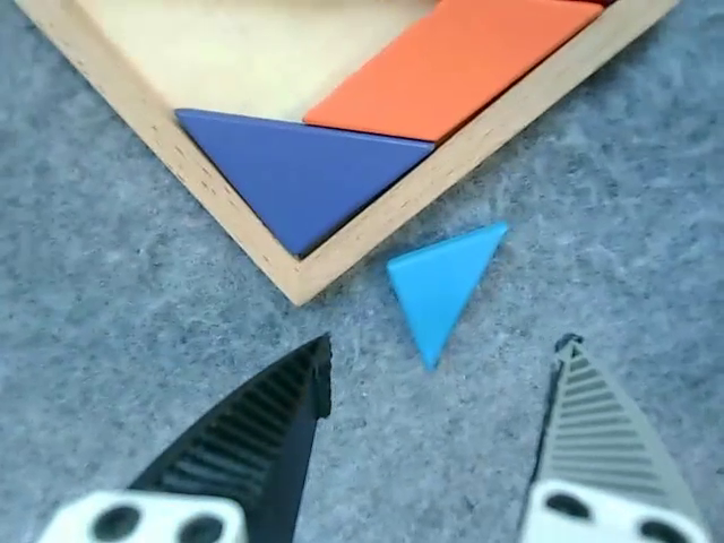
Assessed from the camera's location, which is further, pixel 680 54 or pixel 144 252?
pixel 144 252

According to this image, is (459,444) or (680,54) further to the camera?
(459,444)

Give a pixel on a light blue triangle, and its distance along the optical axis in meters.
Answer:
[441, 284], 0.140 meters

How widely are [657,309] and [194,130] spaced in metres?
0.137

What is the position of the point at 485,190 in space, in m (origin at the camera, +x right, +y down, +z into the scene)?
(0.034, -0.023, 0.141)

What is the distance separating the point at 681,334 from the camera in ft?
0.490

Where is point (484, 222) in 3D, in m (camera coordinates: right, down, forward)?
(0.034, -0.014, 0.144)

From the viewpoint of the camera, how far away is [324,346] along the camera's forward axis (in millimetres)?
125

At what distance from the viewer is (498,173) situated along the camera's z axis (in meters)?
0.140

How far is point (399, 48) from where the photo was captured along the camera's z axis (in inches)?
4.81

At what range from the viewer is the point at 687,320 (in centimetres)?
14.8

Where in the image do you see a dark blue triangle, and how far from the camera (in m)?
(300,170), 0.132 m

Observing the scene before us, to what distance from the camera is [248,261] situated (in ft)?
0.492

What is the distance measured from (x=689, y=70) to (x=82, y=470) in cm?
21.8

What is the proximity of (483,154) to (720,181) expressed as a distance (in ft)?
0.216

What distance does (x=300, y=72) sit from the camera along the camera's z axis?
0.133 metres

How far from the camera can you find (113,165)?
0.144 metres

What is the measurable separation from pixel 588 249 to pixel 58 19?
0.150 m

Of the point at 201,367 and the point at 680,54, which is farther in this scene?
the point at 201,367
